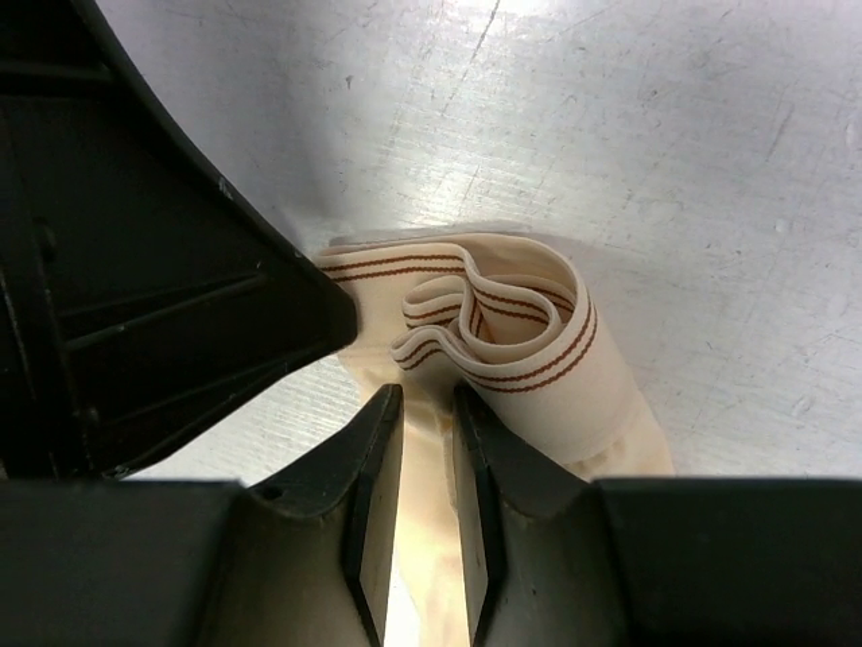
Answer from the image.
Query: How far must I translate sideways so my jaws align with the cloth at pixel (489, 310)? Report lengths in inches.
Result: 0.7in right
